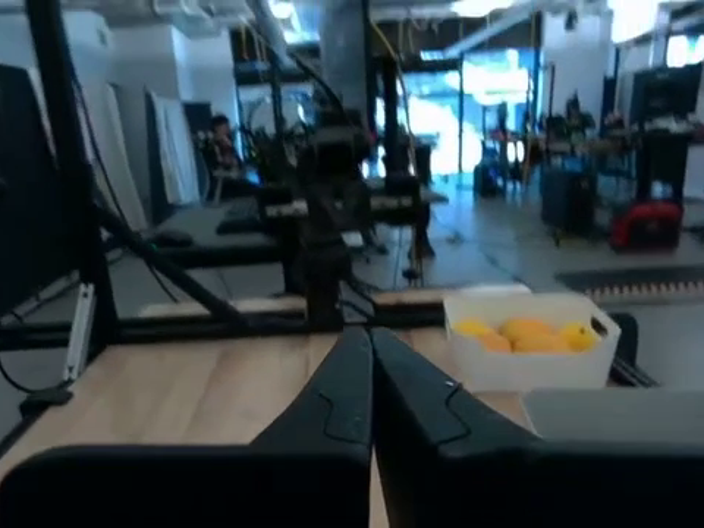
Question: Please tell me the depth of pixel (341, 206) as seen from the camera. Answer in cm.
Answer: 53.7 cm

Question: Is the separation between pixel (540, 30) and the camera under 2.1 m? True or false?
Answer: False

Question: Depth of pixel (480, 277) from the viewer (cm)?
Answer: 351.2 cm

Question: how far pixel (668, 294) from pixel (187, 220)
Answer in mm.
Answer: 3050 mm

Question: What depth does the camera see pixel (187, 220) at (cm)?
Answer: 139.5 cm

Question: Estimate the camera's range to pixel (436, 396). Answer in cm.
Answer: 7.3 cm

